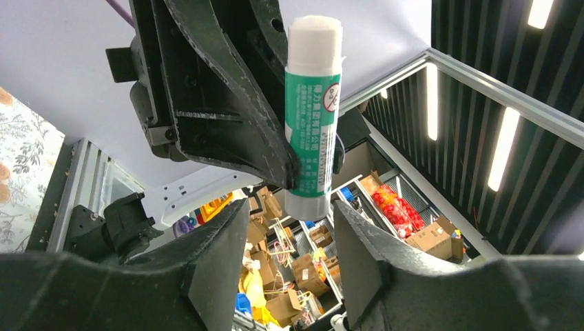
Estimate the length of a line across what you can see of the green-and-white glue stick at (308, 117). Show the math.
Real span ≈ 1.9 cm
Opposite edges: (285, 116), (338, 120)
Apparent span = √((338 - 285)² + (120 - 116)²) = 53 px
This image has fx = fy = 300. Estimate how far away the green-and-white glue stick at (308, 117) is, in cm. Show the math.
Depth = focal length · real span / apparent span = 300 · 1.9 / 53 = 10.8 cm
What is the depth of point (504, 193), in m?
3.20
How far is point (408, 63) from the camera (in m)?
0.91
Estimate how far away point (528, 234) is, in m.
3.22
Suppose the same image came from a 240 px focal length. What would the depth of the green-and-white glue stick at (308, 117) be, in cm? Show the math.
Depth = focal length · real span / apparent span = 240 · 1.9 / 53 = 8.6 cm
